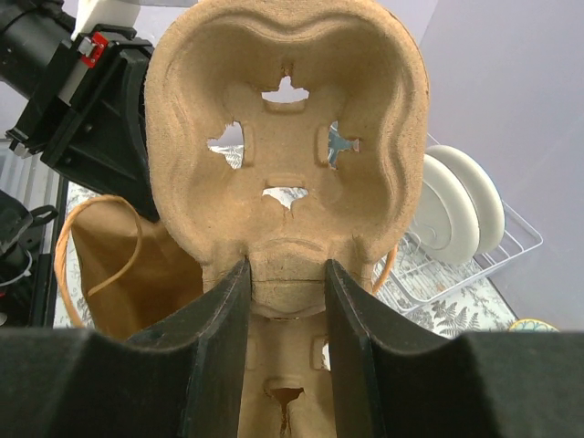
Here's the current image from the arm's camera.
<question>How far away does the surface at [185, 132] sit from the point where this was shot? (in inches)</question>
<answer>Around 5.3 inches.</answer>
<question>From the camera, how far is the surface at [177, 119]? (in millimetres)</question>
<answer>The camera is 133 millimetres from the surface at [177, 119].</answer>
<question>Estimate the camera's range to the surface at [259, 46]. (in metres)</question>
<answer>That's 0.131 metres.</answer>
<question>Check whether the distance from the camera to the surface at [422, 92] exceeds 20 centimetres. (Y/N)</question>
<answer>N</answer>
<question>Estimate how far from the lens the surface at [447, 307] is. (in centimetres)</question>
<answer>That's 60.1 centimetres.</answer>
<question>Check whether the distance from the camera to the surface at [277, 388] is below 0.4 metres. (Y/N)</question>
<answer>Y</answer>
